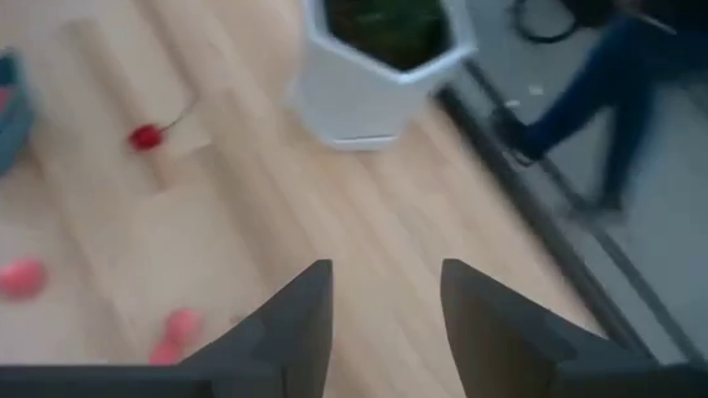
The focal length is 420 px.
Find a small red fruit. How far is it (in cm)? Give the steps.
Position in the image: (147, 135)
Opposite edges: (129, 138), (162, 138)
Size in the image = 162 - 129 = 33 px
Real size ≈ 2.8 cm
Depth = focal length × real size / size in the image = 420 × 2.8 / 33 = 35.6 cm
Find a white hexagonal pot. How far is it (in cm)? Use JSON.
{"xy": [354, 99], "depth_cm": 34.3}
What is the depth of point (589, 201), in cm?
163.7
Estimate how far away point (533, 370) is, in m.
0.064
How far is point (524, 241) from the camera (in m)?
0.449
